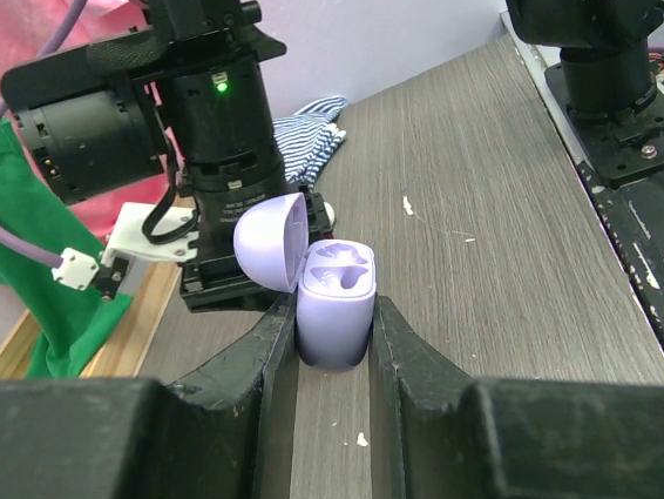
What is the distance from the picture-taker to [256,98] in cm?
24.1

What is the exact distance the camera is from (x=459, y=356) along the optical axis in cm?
32.1

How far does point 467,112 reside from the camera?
52.4cm

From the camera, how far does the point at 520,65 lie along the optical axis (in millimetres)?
535

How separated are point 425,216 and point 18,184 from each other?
1.190ft

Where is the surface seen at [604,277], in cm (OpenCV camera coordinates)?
(18.3, 1.9, 30.5)

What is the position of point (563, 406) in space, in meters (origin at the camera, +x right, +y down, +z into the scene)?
(0.017, 0.012, 0.033)

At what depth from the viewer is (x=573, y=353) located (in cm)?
28.2

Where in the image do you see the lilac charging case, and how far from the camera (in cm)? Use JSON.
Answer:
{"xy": [336, 296], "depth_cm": 11.3}

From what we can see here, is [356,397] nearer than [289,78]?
Yes

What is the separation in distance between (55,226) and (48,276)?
3.13 inches

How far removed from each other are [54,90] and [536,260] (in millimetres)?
320

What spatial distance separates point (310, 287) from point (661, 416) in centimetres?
8.9

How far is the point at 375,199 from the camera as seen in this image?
0.497 m

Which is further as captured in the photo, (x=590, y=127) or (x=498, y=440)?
(x=590, y=127)

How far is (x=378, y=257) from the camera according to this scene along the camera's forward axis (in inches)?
17.00

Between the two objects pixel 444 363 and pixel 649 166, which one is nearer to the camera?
pixel 444 363

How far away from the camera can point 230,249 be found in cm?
27.5
